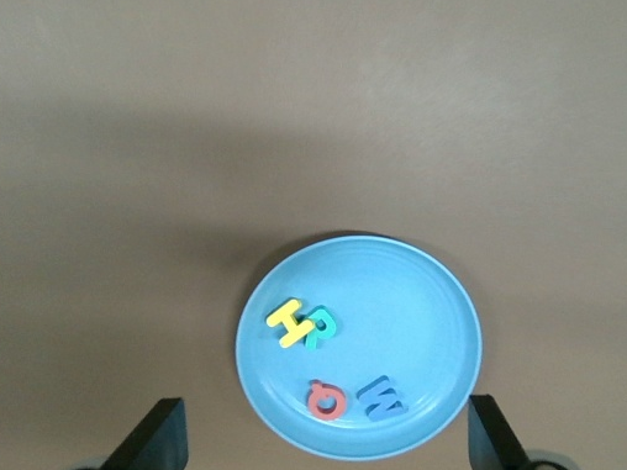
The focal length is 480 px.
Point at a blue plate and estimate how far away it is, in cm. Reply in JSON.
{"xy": [401, 354], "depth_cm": 40.7}
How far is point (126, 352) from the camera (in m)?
0.404
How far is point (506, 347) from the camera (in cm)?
41.0
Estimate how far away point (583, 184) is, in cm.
37.9
